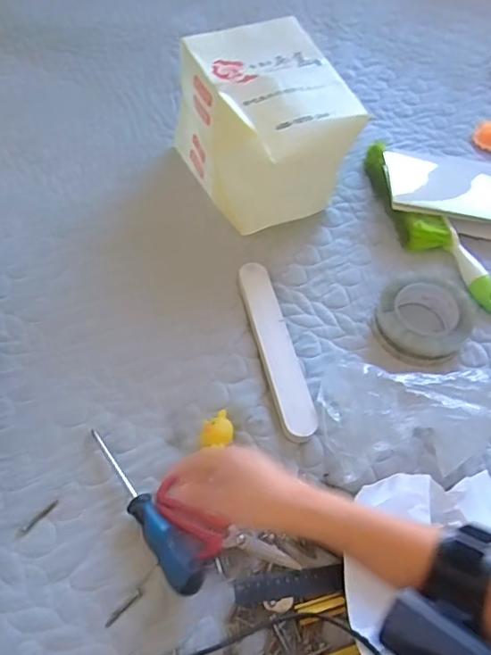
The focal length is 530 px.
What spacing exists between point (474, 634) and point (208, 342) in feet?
1.481

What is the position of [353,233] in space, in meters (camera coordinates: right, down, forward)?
(0.161, -0.141, 0.789)

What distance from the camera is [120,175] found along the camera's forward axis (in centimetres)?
82.9

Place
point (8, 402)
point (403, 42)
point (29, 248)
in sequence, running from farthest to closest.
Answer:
point (403, 42) → point (29, 248) → point (8, 402)

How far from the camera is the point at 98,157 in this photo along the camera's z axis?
849 mm

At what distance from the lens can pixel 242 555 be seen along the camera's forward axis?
53.9cm

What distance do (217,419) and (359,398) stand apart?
0.558 feet

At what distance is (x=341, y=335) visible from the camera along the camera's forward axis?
69.7 cm

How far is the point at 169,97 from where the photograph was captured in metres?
0.925

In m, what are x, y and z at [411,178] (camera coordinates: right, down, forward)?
(0.269, -0.241, 0.854)

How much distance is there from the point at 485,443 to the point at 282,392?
0.243 metres

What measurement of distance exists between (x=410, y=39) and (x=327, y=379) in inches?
31.33

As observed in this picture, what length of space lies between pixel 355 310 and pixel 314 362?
106mm

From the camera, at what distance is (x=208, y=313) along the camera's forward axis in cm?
70.7

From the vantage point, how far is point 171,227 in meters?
0.772

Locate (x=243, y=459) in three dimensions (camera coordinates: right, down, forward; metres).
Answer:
(-0.002, 0.100, 0.399)

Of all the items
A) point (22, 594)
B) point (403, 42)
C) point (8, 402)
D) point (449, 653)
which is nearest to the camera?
point (449, 653)

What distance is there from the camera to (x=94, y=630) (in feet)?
1.629

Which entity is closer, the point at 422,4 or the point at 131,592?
the point at 131,592

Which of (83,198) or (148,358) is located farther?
(83,198)

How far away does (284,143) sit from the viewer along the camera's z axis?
0.652 metres

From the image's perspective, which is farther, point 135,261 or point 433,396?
point 135,261

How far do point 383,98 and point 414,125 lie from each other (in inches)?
3.24
